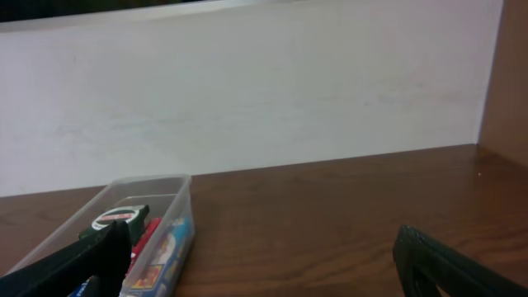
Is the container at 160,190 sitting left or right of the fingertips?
left
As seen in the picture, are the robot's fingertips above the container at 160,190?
no
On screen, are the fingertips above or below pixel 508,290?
above
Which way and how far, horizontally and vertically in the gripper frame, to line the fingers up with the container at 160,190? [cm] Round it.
left by 16 cm, down by 17 cm
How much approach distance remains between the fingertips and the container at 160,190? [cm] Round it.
28 cm
